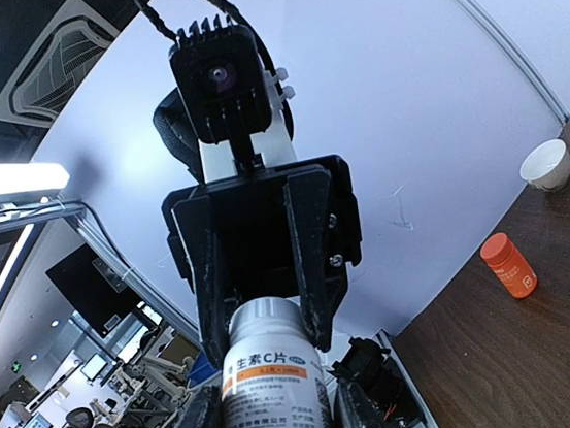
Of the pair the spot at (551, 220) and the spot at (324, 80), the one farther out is the spot at (324, 80).
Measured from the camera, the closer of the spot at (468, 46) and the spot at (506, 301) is the spot at (506, 301).
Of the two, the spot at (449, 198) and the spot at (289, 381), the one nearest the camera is the spot at (289, 381).
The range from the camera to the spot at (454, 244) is 73.7 centimeters.
